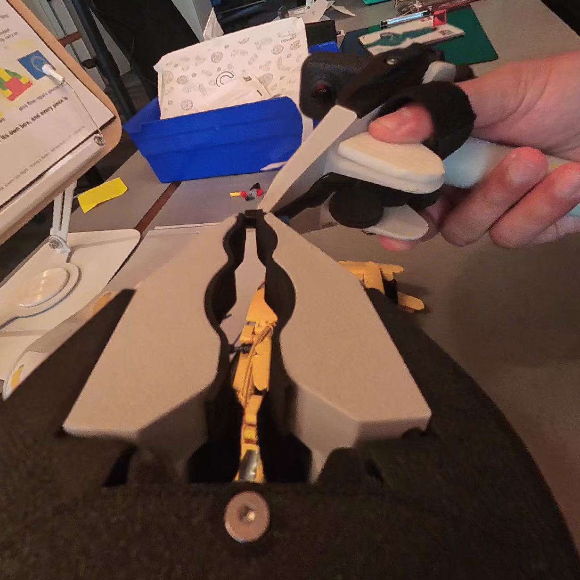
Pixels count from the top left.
3D dist the blue bin at pixel [221, 138] to the stand at pixel [102, 256] - 22 centimeters.
farther from viewpoint the blue bin at pixel [221, 138] vs pixel [347, 484] - The blue bin at pixel [221, 138].
true distance pixel [347, 484] to pixel [400, 216] - 15 centimeters.
